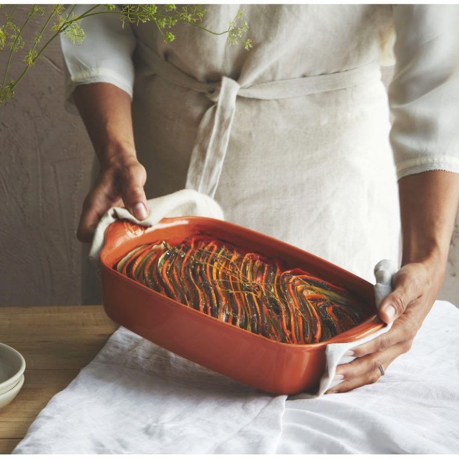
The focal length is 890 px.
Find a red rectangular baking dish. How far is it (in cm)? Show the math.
Position in the image: (208, 329)
Opposite edges: (103, 266), (358, 338)
Size in pixels = √((358 - 103)² + (338 - 266)²) = 265 px
Real size ≈ 28.5 cm
Depth = focal length × real size / size in pixels = 890 × 28.5 / 265 = 95.7 cm
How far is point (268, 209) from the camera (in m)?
1.332
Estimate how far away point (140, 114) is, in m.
1.425
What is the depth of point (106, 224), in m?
1.079
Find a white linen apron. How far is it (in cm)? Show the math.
Position in the image: (277, 134)
Opposite edges: (135, 58), (396, 201)
Size in pixels = √((396 - 135)² + (201 - 58)²) = 298 px
Real size ≈ 44.3 cm
Depth = focal length × real size / size in pixels = 890 × 44.3 / 298 = 132.3 cm
